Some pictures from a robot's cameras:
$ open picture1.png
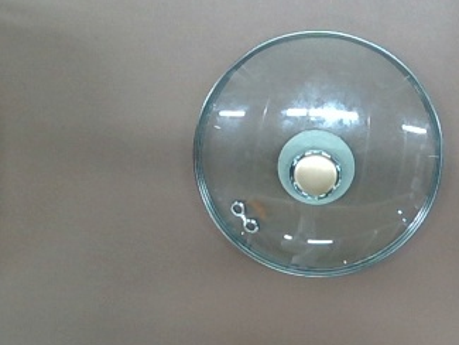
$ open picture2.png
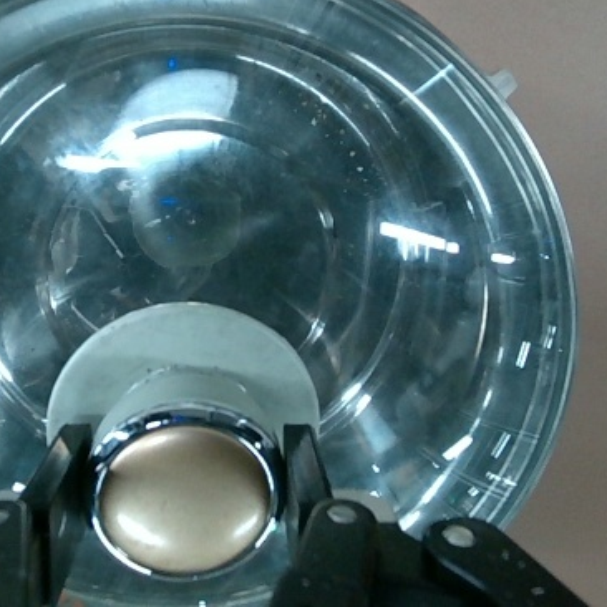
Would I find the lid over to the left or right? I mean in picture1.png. right
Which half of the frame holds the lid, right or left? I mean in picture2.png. left
